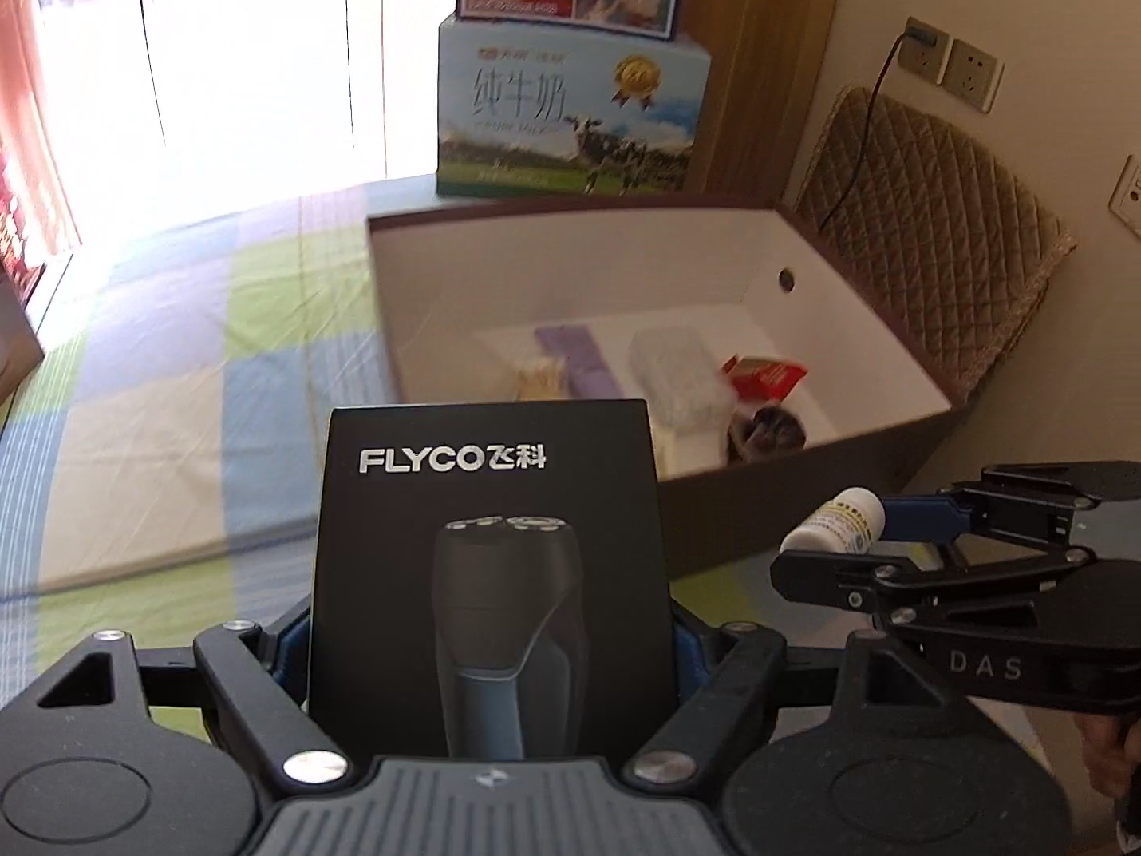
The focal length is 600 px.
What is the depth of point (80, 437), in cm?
38.2
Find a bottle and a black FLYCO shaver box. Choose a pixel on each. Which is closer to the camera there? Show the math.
Bottle: pixel (846, 522), depth ≈ 18.1 cm
Black FLYCO shaver box: pixel (491, 612), depth ≈ 11.3 cm
Comparison: 11.3 < 18.1
Answer: black FLYCO shaver box
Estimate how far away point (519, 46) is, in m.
0.482
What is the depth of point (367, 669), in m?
0.112
